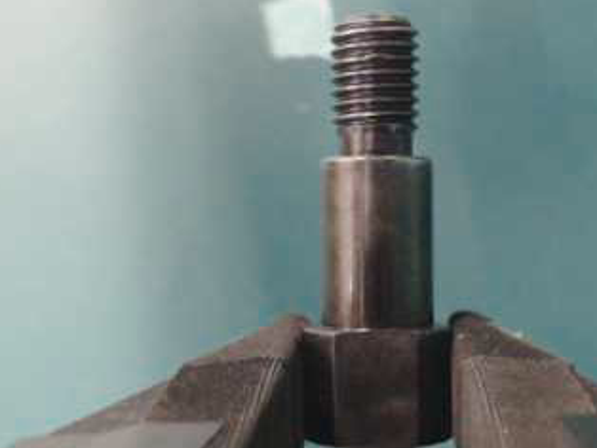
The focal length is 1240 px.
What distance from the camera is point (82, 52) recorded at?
235 millimetres

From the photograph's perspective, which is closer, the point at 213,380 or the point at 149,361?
the point at 213,380

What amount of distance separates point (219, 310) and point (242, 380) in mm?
102

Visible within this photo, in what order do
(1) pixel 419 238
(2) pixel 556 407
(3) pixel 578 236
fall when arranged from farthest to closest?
1. (3) pixel 578 236
2. (1) pixel 419 238
3. (2) pixel 556 407

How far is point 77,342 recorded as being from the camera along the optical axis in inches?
8.82

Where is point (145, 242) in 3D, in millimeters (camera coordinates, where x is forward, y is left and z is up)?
(226, 27, -3)

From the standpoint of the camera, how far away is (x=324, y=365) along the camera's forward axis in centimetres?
15.3

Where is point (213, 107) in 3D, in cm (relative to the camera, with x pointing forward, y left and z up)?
(22.9, 1.5, 2.1)

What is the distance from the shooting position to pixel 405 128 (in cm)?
15.7

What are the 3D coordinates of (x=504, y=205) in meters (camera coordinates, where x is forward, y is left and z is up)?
(0.217, -0.036, 0.003)

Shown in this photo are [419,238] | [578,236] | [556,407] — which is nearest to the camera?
[556,407]

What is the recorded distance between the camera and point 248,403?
11.1 centimetres

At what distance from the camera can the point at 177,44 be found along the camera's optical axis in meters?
0.23

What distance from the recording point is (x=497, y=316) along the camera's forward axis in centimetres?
21.2

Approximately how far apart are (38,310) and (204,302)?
0.03 metres

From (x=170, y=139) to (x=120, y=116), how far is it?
10mm

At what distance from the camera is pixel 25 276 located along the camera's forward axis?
228 mm

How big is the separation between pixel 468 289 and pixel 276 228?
0.118ft

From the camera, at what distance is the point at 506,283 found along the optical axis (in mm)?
213

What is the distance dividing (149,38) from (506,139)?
68mm

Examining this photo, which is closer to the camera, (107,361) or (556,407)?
(556,407)

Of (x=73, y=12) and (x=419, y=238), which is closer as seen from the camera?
(x=419, y=238)
